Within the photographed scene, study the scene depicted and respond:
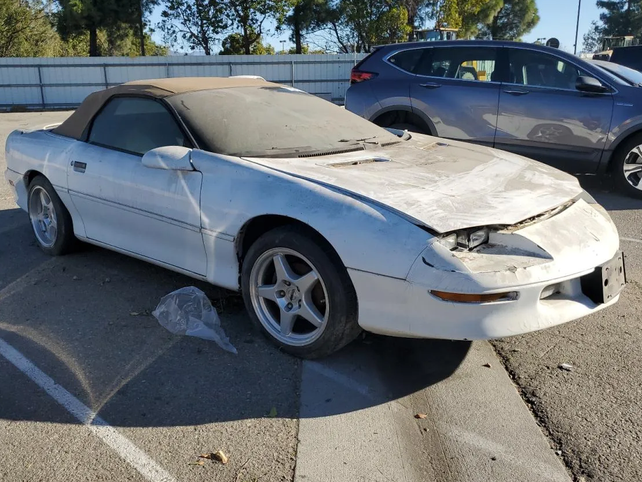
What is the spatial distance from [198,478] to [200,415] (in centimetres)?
48

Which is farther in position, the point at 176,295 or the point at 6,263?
the point at 6,263

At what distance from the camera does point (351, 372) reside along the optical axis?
3401 mm

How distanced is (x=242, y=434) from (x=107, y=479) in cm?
58

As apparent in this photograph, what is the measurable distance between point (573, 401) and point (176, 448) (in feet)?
6.05

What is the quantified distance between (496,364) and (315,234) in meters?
1.20

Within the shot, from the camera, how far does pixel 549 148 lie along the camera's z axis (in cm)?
746

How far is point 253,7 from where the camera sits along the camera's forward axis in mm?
35530

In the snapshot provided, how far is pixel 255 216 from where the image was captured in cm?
351

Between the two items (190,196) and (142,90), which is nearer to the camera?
(190,196)

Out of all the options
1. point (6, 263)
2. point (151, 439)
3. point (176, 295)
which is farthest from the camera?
point (6, 263)

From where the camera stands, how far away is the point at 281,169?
360 cm

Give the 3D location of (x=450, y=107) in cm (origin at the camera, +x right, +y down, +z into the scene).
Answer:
(155, -160, 783)

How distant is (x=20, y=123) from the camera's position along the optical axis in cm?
1861

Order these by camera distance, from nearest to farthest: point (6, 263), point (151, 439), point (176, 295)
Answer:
point (151, 439)
point (176, 295)
point (6, 263)

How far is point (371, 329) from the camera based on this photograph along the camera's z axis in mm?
3192

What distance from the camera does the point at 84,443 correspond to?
2.78 metres

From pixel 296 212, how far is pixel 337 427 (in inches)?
42.3

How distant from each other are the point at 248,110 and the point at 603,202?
15.1 feet

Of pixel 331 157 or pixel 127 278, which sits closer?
pixel 331 157

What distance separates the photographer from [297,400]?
3.13m

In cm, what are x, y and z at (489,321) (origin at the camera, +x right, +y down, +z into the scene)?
(76, 36, 298)

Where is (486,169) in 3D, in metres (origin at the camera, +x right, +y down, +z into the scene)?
(1.00, -0.43, 3.97)
